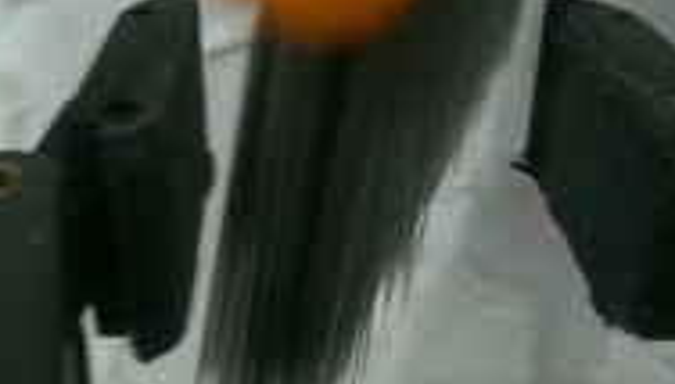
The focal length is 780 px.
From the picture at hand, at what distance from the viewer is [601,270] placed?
9.7 centimetres

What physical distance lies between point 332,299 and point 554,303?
80 millimetres

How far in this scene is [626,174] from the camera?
88mm

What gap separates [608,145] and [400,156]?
0.108 ft

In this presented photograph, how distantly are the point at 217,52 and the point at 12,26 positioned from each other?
0.06 metres

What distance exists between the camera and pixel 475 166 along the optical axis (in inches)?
7.44

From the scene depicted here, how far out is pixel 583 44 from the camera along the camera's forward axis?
97 mm

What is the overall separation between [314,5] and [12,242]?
0.04 metres

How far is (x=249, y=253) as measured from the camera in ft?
0.37

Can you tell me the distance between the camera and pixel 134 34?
98 millimetres

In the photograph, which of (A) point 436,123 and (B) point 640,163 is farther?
(A) point 436,123

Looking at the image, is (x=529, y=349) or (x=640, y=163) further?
(x=529, y=349)

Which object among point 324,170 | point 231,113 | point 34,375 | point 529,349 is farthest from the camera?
point 231,113

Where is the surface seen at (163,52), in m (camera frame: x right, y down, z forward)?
(-0.021, -0.017, 0.093)

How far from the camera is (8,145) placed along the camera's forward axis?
0.21 m

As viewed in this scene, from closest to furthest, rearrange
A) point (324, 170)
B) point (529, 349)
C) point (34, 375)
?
1. point (34, 375)
2. point (324, 170)
3. point (529, 349)

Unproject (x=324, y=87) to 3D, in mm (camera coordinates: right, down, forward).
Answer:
(-2, -14, 100)

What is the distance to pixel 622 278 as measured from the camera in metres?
0.09

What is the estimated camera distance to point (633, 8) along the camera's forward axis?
193mm

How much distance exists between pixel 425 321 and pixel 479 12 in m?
0.09

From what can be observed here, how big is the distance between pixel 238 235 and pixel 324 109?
0.02m

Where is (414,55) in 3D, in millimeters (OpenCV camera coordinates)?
(11, -19, 109)

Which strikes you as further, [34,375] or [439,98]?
[439,98]
